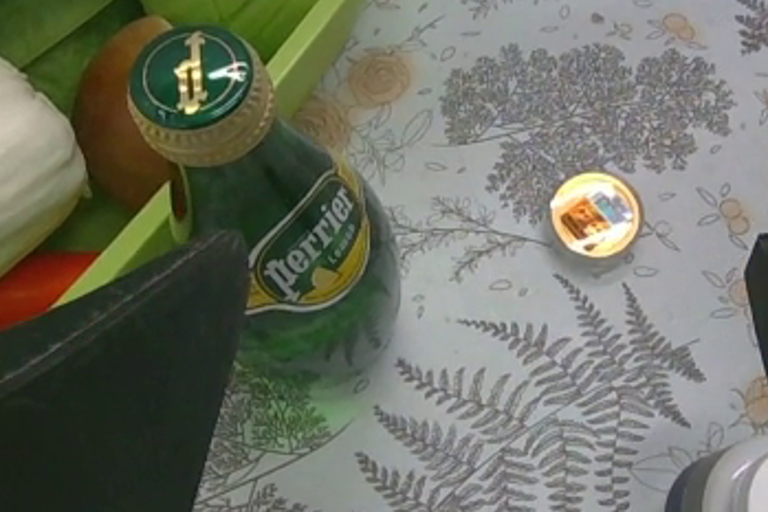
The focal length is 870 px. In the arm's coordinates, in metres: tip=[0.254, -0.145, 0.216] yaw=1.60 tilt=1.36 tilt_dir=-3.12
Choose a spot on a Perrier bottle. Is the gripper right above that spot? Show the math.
Perrier bottle: pixel (326, 293)
Where the gripper would land: (463, 445)
Gap right in the picture ≈ -0.042 m
Gap up in the picture ≈ 0.024 m
Picture right, in the arm's axes = (cos(yaw), sin(yaw)) = (cos(1.60), sin(1.60)) = (-0.029, 1.000)
Picture up, in the arm's axes = (-sin(yaw), cos(yaw)) = (-1.000, -0.029)
Move = gap right * picture right + gap up * picture up = -0.042 * (-0.029, 1.000) + 0.024 * (-1.000, -0.029) = (-0.023, -0.043) m
New position = tip + move = (0.254, -0.145) + (-0.023, -0.043) = (0.231, -0.188) m
Distance to move = sqrt((-0.023)^2 + (-0.043)^2) = 0.049 m
Lined up (within 0.02 m)? 0.049 >= 0.02, so no
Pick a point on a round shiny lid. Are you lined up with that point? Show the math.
Round shiny lid: pixel (595, 209)
Where the gripper would land: (463, 445)
Gap right in the picture ≈ 0.050 m
Gap up in the picture ≈ 0.092 m
Picture right, in the arm's axes = (cos(yaw), sin(yaw)) = (cos(1.60), sin(1.60)) = (-0.029, 1.000)
Picture up, in the arm's axes = (-sin(yaw), cos(yaw)) = (-1.000, -0.029)
Move = gap right * picture right + gap up * picture up = 0.050 * (-0.029, 1.000) + 0.092 * (-1.000, -0.029) = (-0.093, 0.047) m
New position = tip + move = (0.254, -0.145) + (-0.093, 0.047) = (0.161, -0.098) m
Distance to move = sqrt((-0.093)^2 + 0.047^2) = 0.104 m
Lined up (within 0.02 m)? 0.104 >= 0.02, so no
